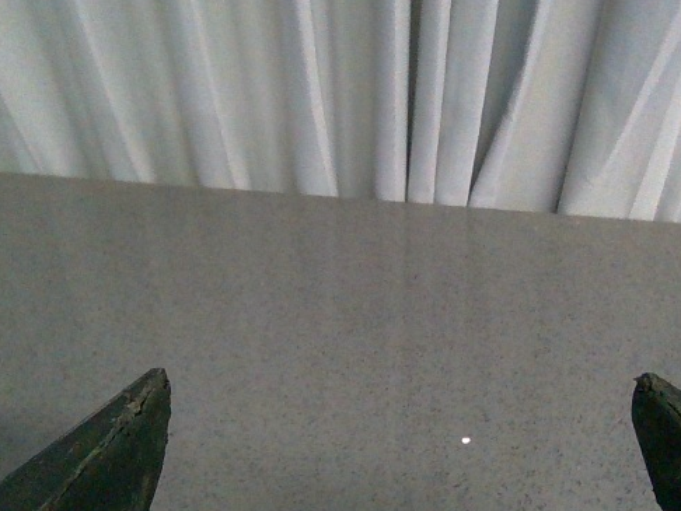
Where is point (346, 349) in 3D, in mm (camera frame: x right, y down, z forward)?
(6, 78, 464)

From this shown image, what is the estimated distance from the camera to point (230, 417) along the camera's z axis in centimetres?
40.6

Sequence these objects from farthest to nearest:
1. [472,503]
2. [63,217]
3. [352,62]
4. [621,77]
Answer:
[63,217]
[352,62]
[621,77]
[472,503]

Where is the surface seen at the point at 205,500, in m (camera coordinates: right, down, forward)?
(-0.085, 0.154, 0.348)

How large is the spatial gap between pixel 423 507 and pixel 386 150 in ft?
1.360

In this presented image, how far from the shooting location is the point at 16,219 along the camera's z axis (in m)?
0.698

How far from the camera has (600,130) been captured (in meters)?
0.559

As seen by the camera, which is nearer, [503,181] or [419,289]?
[419,289]

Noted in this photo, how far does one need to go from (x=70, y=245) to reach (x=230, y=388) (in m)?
0.318

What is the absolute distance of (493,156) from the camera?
611 mm

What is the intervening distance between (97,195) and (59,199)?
0.159ft

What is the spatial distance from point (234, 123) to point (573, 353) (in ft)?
1.546

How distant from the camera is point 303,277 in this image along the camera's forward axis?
1.831ft

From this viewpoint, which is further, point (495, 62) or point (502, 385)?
point (495, 62)

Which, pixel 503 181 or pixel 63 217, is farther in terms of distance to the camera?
pixel 63 217

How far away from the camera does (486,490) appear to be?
34.4 centimetres

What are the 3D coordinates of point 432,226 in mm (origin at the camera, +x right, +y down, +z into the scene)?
(105, -34, 638)

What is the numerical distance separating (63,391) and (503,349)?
0.351 m

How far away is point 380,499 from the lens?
1.125 feet

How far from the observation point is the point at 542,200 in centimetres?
65.0

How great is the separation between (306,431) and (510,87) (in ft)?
1.296

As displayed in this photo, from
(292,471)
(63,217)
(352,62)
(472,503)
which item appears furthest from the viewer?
(63,217)

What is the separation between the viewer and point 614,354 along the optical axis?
440 mm
